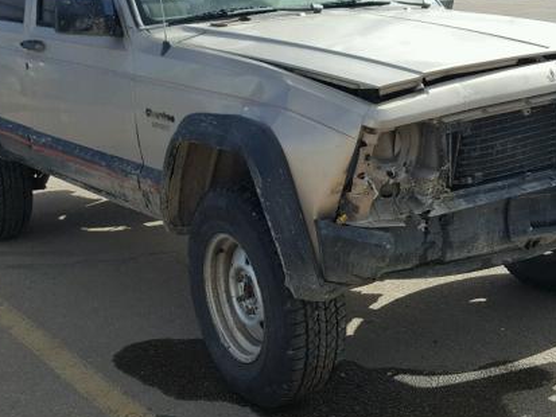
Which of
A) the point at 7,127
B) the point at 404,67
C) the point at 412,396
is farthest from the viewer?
the point at 7,127

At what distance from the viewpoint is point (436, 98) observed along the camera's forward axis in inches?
125

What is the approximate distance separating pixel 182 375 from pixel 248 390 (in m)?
0.53

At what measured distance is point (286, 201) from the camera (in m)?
3.36

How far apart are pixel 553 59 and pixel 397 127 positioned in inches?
33.3

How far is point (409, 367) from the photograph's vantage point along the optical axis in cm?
424

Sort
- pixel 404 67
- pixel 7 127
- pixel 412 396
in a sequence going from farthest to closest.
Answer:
pixel 7 127
pixel 412 396
pixel 404 67

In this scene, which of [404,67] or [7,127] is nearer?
[404,67]

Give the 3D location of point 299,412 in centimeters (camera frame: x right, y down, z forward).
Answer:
(9, 85, 387)

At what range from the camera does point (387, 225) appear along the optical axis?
328cm

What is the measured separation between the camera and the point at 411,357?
14.3 feet

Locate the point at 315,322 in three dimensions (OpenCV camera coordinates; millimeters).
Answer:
(147, 443, 3600)

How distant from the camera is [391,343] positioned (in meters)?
4.52

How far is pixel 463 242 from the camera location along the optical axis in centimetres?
336

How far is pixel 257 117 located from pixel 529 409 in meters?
1.64

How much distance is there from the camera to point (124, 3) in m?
4.47

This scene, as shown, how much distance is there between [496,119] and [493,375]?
1275 mm

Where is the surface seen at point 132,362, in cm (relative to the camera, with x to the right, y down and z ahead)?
(-70, 74, 449)

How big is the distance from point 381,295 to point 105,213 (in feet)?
9.72

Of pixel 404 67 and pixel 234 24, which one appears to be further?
pixel 234 24

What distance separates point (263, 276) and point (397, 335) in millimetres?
1293

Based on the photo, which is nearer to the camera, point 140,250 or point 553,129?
point 553,129

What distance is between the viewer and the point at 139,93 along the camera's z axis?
437cm
